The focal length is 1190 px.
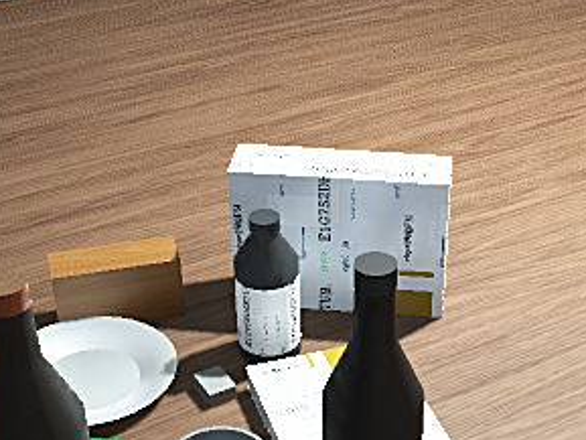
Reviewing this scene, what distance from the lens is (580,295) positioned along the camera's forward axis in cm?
129.0

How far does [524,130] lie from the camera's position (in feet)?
5.358

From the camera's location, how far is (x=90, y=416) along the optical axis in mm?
1117

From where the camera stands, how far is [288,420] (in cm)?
108.5

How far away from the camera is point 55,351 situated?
1213mm

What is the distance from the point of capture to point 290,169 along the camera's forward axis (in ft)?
3.960
